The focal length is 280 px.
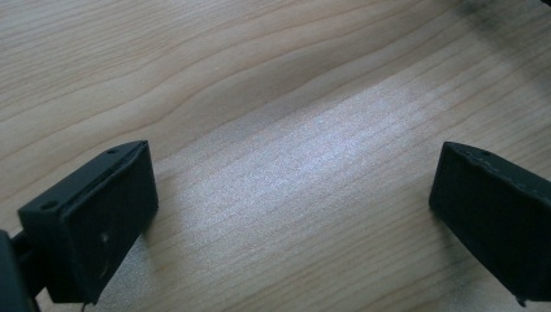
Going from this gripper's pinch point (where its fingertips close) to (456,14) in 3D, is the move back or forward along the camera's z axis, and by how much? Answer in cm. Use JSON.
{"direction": "forward", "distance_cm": 2.3}

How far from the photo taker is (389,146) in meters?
0.110

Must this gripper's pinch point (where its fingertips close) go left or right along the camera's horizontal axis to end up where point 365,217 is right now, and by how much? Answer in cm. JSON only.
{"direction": "right", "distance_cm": 2.2}

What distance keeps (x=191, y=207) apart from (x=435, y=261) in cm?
8.7

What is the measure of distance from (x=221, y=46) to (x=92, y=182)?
3.31 inches

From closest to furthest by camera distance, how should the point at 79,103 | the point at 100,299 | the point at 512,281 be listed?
1. the point at 512,281
2. the point at 100,299
3. the point at 79,103

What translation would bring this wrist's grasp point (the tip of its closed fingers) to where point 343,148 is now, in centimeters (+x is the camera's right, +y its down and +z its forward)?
(1.6, -0.5, -0.2)

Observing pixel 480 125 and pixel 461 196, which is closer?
pixel 461 196

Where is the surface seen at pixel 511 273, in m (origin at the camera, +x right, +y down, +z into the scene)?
(0.055, 0.027, 0.065)

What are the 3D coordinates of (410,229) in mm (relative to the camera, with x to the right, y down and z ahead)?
(48, 26, 100)

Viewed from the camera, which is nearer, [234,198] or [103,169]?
[103,169]

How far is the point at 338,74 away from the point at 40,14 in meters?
0.138

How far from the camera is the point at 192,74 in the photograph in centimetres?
11.8

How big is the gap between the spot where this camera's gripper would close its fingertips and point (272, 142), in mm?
14

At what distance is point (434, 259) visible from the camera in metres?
0.097

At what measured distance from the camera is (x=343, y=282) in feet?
0.306

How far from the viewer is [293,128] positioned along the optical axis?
11.1 centimetres

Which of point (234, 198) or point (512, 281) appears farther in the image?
point (234, 198)

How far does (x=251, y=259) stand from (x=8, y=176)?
3.64 inches

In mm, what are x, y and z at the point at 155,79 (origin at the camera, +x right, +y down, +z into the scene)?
(-50, -32, 117)

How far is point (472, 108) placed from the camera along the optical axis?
0.117 metres

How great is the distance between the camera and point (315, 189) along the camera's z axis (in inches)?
4.07

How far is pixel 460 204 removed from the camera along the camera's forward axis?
7.8cm

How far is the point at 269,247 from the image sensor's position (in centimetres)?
9.6

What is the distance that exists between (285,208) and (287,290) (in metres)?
0.027

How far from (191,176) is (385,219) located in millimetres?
72

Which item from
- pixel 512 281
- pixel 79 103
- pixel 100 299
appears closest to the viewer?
pixel 512 281
